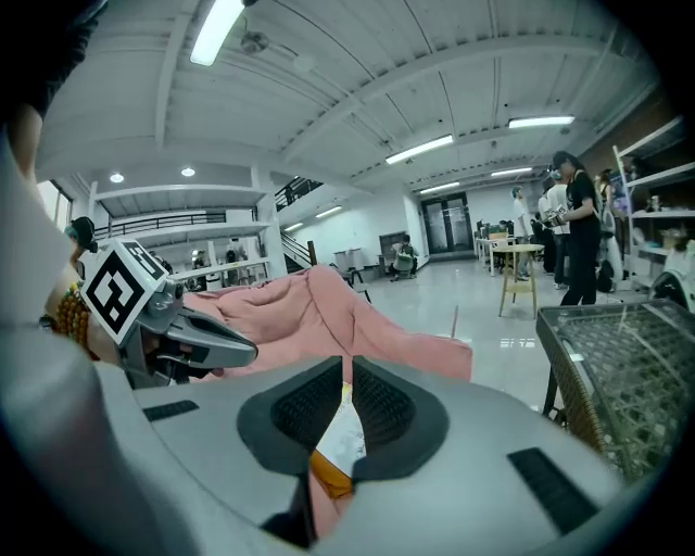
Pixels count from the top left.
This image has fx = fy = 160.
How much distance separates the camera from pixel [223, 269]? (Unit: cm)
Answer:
146.4 centimetres
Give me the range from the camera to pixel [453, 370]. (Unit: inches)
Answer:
14.5 inches
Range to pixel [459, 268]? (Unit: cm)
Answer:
409.3 centimetres
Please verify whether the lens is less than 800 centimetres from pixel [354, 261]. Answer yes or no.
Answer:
yes
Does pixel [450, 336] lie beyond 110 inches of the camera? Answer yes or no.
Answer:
no
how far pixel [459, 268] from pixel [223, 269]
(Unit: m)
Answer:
5.148 metres
